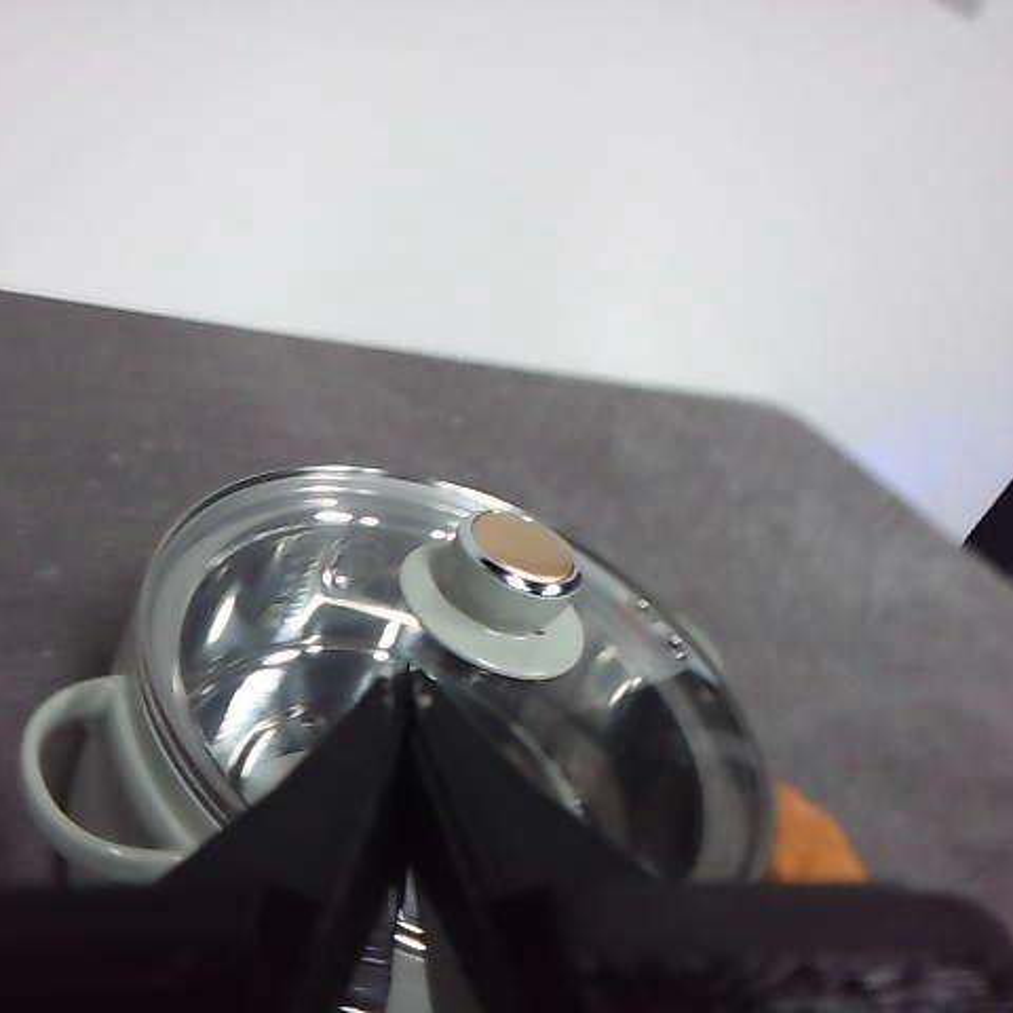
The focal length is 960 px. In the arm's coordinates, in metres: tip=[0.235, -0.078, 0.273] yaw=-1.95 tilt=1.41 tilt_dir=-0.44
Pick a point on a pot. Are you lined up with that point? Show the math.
Pot: at (112, 771)
Spot straight below the gripper: below the image
Offset right in the image ~ -0.042 m
Offset up in the image ~ 0.118 m
Image right, in the arm's axes = (cos(yaw), sin(yaw)) = (cos(-1.95), sin(-1.95)) = (-0.370, -0.929)
Image up, in the arm's axes = (-sin(yaw), cos(yaw)) = (0.929, -0.370)
Move = offset right * image right + offset up * image up = -0.042 * (-0.370, -0.929) + 0.118 * (0.929, -0.370) = (0.125, -0.005) m
New position = tip + move = (0.235, -0.078) + (0.125, -0.005) = (0.360, -0.083) m
Length of the move = sqrt(0.125**2 + (-0.005)**2) = 0.125 m
Lined up (within 0.02 m)? 0.125 >= 0.02, so no
